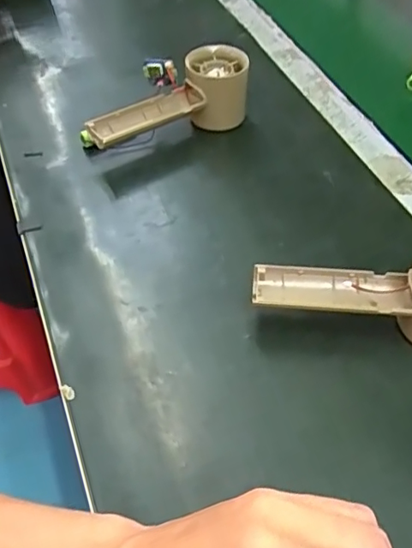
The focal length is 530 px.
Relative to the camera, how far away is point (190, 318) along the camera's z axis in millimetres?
371

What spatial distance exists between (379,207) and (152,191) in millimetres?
196

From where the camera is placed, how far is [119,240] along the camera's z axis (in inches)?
16.89

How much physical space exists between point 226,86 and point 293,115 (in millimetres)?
85

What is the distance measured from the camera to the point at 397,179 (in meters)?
0.473

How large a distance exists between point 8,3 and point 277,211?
0.524 m

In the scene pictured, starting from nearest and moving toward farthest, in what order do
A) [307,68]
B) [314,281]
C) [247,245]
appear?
1. [314,281]
2. [247,245]
3. [307,68]

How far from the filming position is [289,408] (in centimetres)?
32.5

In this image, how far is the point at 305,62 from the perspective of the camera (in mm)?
604

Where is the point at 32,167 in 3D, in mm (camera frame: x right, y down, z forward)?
(-155, -94, 497)

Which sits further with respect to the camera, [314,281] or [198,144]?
[198,144]

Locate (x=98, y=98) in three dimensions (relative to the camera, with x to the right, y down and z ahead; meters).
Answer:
(-0.112, -0.182, 0.584)

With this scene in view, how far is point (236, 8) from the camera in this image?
0.702 meters

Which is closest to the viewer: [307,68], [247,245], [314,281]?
[314,281]

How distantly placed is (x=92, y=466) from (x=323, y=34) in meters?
1.502

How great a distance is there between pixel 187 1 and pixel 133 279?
1.699ft

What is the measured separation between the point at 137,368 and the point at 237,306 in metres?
0.083

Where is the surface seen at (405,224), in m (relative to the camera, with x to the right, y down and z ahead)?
(0.165, -0.040, 0.438)

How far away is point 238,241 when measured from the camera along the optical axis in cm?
42.3

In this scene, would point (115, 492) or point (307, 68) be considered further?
point (307, 68)

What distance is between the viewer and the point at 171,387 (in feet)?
1.111

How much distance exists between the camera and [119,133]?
49.0cm

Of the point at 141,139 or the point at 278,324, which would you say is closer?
the point at 278,324
